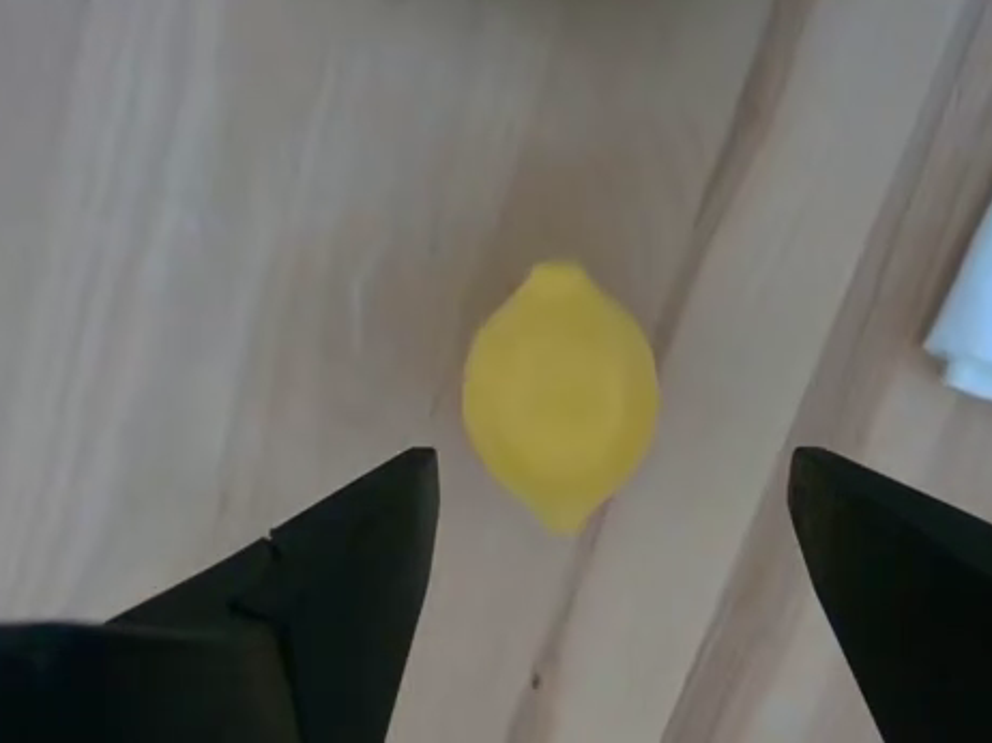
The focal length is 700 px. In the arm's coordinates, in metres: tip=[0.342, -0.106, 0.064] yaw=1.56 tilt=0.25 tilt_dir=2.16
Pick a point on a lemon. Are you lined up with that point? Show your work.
Lemon: pixel (559, 396)
Going straight down, the gripper lands at: (577, 429)
Gap right in the picture ~ -0.004 m
Gap up in the picture ~ 0.007 m
Picture right, in the arm's axes = (cos(yaw), sin(yaw)) = (cos(1.56), sin(1.56)) = (0.011, 1.000)
Picture up, in the arm's axes = (-sin(yaw), cos(yaw)) = (-1.000, 0.011)
Move = gap right * picture right + gap up * picture up = -0.004 * (0.011, 1.000) + 0.007 * (-1.000, 0.011) = (-0.007, -0.004) m
Goal = tip + move = (0.342, -0.106) + (-0.007, -0.004) = (0.335, -0.110) m
Length of the move = sqrt((-0.007)**2 + (-0.004)**2) = 0.008 m
Lined up (within 0.02 m)? 0.008 < 0.02, so yes
